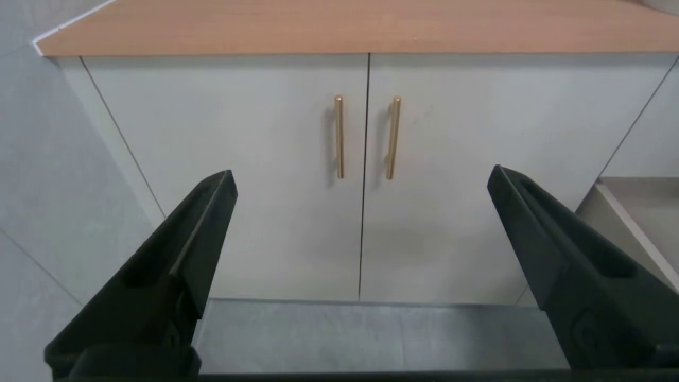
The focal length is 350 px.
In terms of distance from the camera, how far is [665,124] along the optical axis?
1.584 feet

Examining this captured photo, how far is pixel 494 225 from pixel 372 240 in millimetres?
234

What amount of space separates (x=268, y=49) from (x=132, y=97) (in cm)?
22.0

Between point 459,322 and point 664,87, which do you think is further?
point 459,322

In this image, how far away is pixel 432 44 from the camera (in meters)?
0.406

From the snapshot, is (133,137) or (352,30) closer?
(352,30)

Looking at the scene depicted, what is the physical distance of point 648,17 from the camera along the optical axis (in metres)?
0.465

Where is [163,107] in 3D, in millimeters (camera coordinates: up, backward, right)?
(128, -496, -247)

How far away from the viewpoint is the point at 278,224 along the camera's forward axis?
0.678 m

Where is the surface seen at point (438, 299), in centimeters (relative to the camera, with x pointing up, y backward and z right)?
(-25.7, -86.7, 25.8)

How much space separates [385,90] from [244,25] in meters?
0.206

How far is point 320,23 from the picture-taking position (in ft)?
1.501

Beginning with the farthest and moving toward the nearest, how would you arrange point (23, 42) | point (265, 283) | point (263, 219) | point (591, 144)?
point (265, 283), point (263, 219), point (591, 144), point (23, 42)

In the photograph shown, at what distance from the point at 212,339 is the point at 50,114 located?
69.5 cm

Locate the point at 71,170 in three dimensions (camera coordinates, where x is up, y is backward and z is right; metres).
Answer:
(0.039, -0.494, -0.378)

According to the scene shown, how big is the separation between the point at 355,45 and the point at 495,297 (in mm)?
713

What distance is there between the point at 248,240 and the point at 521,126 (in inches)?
21.10

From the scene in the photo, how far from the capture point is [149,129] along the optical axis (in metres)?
0.528

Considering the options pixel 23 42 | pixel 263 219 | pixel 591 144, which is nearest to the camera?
pixel 23 42

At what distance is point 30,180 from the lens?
0.434m

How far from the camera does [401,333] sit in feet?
3.082

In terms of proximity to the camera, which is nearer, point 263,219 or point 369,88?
point 369,88

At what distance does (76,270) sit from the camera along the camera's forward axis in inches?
20.05
